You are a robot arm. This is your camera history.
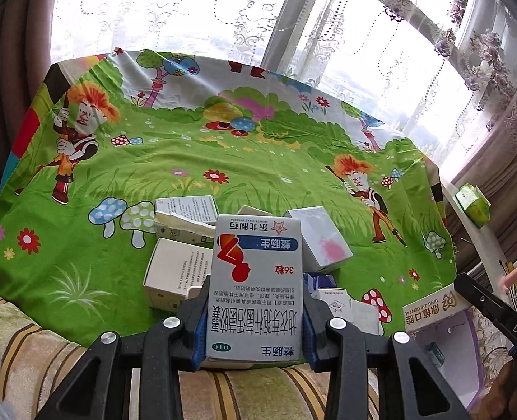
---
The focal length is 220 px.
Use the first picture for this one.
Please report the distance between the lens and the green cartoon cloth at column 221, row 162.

The green cartoon cloth at column 221, row 162 sits about 373 mm away.

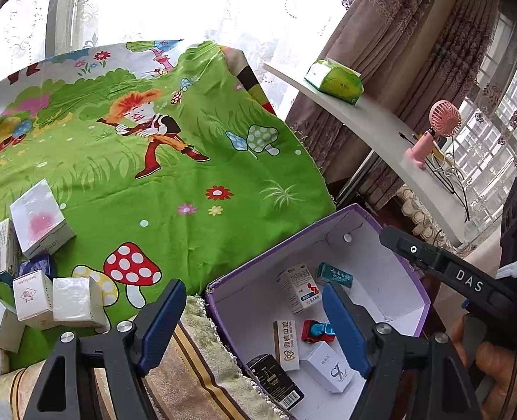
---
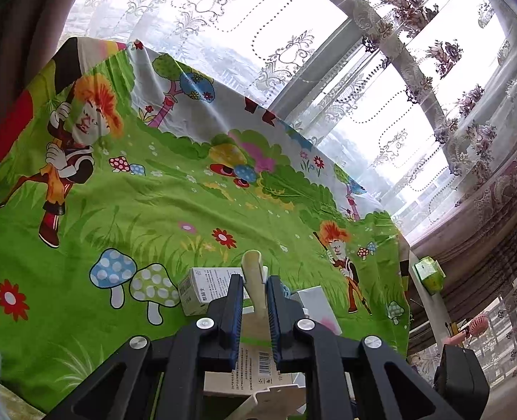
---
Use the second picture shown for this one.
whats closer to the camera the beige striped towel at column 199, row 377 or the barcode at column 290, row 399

That would be the beige striped towel.

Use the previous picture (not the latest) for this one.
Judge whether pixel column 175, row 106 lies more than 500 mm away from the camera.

nope

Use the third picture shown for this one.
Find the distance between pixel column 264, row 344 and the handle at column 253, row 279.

Roughly 100 mm in a straight line.

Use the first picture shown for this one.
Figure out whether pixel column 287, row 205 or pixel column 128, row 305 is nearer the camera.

Pixel column 128, row 305 is nearer the lens.

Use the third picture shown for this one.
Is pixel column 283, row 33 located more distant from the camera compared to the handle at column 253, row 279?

yep

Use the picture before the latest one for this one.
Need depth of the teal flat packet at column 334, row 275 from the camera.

The camera is 363 mm from the teal flat packet at column 334, row 275.

